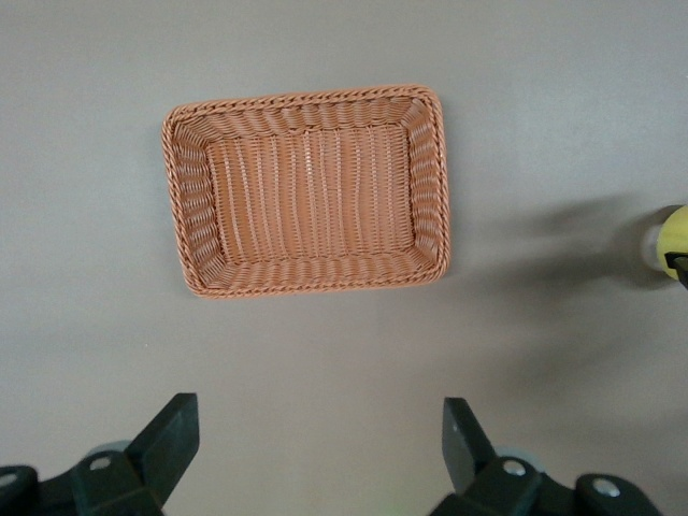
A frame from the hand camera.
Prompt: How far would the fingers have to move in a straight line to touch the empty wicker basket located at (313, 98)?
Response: The fingertips are 0.426m from the empty wicker basket located at (313, 98).

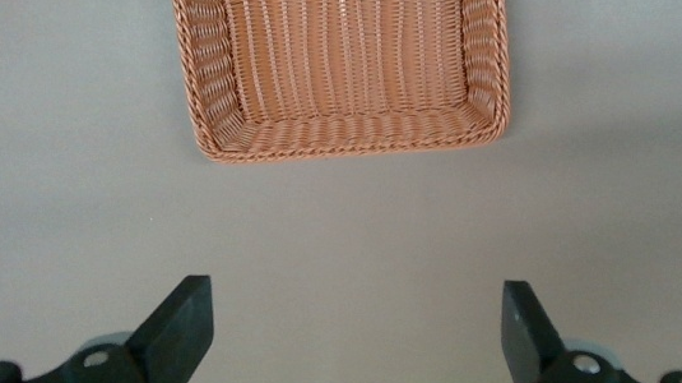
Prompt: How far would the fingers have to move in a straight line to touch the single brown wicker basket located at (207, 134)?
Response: The fingertips are 0.424m from the single brown wicker basket located at (207, 134).

